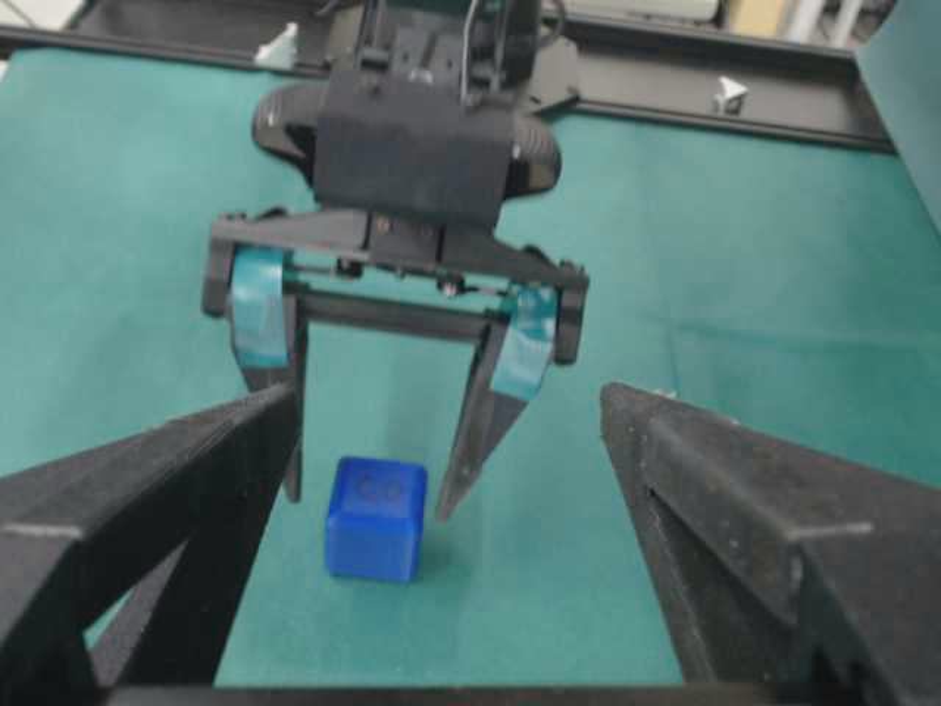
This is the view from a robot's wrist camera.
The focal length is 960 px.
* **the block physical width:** 3.9 cm
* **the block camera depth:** 39.4 cm
